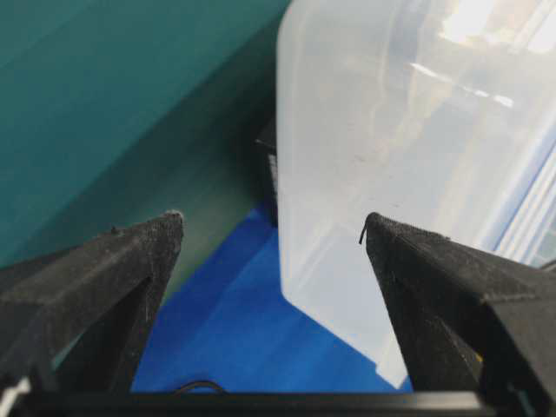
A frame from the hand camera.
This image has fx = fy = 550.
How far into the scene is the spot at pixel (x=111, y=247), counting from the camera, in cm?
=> about 13 centimeters
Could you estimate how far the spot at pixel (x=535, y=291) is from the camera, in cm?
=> about 10 centimeters
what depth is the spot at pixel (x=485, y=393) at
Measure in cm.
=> about 9 centimeters
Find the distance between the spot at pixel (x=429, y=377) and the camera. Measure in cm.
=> about 12 centimeters
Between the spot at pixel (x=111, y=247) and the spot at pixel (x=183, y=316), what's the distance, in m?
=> about 0.24 meters
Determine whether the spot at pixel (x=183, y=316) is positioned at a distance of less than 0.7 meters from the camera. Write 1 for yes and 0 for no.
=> 1
